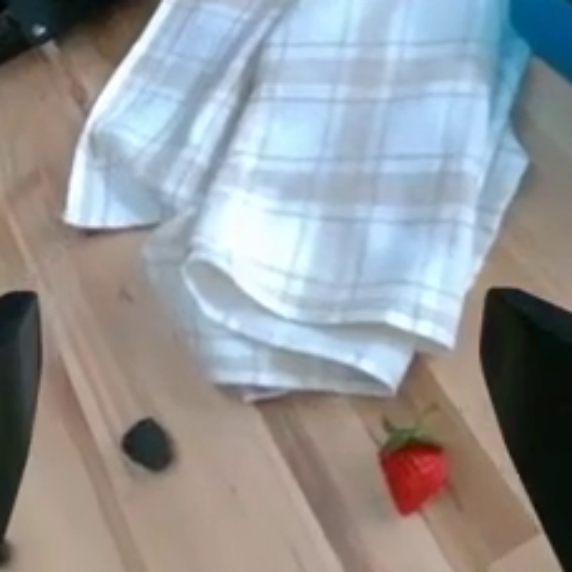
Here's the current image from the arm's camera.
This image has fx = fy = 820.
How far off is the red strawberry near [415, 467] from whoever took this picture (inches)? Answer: 14.7 inches
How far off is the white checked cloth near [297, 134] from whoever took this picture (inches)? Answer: 19.5 inches
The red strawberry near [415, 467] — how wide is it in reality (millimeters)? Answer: 29 millimeters
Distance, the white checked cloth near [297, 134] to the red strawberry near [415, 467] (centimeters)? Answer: 20.6 centimeters
